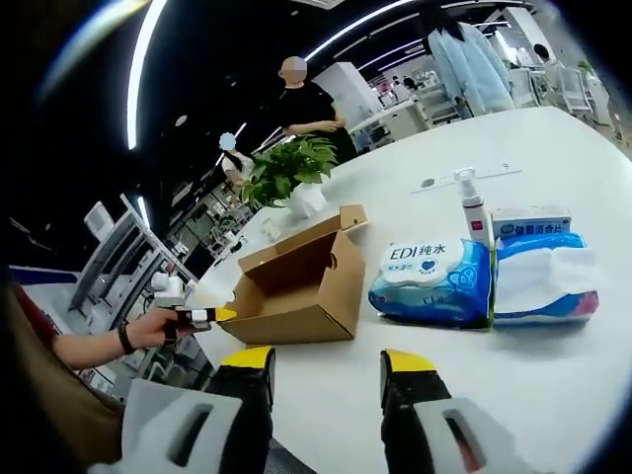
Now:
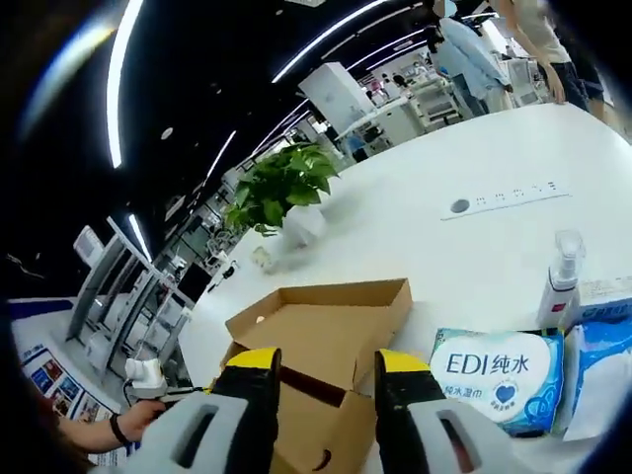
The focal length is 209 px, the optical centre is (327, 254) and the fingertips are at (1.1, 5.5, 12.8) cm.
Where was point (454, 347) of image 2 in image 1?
[396, 247]
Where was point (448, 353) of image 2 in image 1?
[392, 250]
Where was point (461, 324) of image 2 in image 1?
[406, 241]
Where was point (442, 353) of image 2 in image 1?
[389, 250]
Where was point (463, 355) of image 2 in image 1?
[401, 249]
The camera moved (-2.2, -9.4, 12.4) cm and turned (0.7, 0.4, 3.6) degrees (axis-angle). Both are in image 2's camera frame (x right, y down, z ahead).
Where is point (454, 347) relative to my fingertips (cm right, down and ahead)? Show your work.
In image 1: (396, 247)
Lens distortion: too large to triangulate
Estimated depth ≈ 14.5 cm
Right of the camera ≈ 11.1 cm
Down from the camera ≈ 8.1 cm
From the fingertips = (right, down, depth) - fingertips = (11.1, 8.1, 14.5) - (1.1, 5.5, 12.8) = (10.0, 2.6, 1.7) cm
Would closing now pinch that exact spot? no
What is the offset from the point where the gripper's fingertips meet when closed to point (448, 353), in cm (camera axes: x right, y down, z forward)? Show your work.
In image 1: (392, 250)
Lens distortion: too large to triangulate
Estimated depth ≈ 14.6 cm
Right of the camera ≈ 10.6 cm
Down from the camera ≈ 8.7 cm
From the fingertips = (right, down, depth) - fingertips = (10.6, 8.7, 14.6) - (1.1, 5.5, 12.8) = (9.5, 3.2, 1.8) cm
Would closing now pinch that exact spot? no
